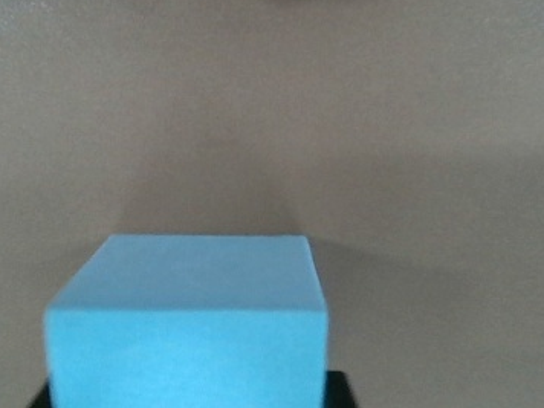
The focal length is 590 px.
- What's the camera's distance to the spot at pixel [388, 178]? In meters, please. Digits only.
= 0.177
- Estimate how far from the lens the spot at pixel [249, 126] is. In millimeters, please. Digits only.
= 173
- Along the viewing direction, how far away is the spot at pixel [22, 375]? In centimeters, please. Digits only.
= 18.7
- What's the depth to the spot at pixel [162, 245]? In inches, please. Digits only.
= 6.5
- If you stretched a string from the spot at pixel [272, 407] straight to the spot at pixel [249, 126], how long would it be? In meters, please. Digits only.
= 0.082
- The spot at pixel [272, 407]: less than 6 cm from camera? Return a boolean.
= False
